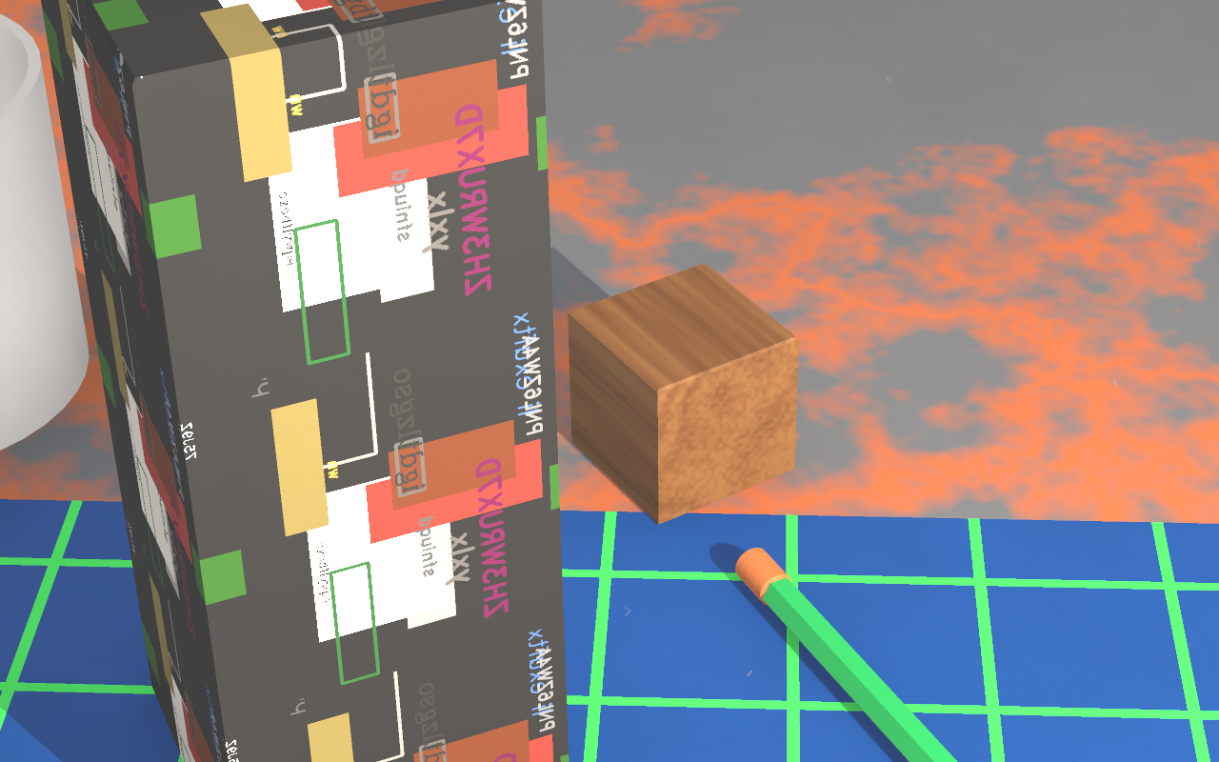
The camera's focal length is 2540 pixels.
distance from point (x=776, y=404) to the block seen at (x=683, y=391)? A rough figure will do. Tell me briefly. It comes to 0.03 metres.
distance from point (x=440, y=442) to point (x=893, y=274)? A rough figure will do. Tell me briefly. It comes to 0.26 metres.
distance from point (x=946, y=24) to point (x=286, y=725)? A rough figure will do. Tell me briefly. It comes to 0.42 metres.
